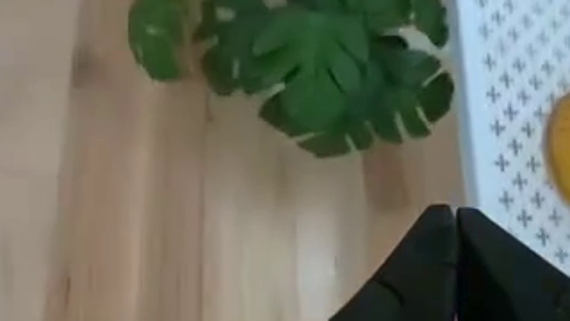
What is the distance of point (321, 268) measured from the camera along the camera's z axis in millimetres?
354

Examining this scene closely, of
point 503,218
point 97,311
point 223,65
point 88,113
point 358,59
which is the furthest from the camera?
point 88,113

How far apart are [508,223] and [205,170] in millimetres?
189

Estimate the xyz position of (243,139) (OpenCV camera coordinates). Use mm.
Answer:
(-24, -13, 369)

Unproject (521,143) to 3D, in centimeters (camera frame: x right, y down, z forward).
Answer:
(10.4, -0.7, 24.4)

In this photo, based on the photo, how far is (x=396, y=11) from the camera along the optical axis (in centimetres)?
26.6

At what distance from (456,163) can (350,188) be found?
79 millimetres

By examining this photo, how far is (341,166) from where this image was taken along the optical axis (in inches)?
14.70

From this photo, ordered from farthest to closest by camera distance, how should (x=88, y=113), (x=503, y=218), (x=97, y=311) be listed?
(x=88, y=113)
(x=97, y=311)
(x=503, y=218)

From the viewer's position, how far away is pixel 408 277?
0.074 meters

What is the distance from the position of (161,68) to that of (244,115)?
0.084 metres

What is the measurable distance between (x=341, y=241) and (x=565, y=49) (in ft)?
0.573

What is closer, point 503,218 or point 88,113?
point 503,218

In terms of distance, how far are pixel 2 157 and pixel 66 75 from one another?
5.6 cm

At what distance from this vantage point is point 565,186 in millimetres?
239

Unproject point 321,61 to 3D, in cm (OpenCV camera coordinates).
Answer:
(1.6, -4.3, 25.3)

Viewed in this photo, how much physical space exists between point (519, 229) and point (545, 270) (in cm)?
17.3

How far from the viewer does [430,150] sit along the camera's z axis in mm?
386

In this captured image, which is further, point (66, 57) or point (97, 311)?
point (66, 57)

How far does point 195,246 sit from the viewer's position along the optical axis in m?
0.347

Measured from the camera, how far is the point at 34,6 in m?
0.373

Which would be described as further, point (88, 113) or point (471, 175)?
point (88, 113)

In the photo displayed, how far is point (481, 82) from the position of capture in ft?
0.817
